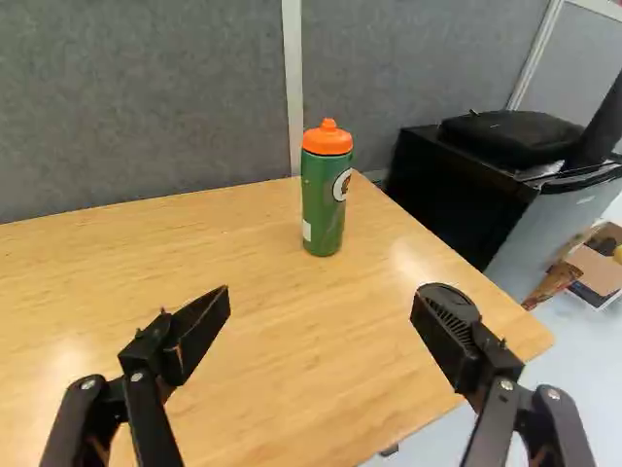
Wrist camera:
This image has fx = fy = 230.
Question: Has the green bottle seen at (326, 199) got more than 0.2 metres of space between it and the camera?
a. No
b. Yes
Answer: b. Yes

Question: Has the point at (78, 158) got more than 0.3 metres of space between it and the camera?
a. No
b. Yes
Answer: b. Yes

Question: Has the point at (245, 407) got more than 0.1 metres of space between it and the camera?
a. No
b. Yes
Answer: b. Yes

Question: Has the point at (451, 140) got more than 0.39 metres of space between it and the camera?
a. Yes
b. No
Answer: a. Yes

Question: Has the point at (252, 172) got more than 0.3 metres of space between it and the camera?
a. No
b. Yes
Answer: b. Yes

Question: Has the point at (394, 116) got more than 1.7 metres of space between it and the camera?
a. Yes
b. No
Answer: b. No

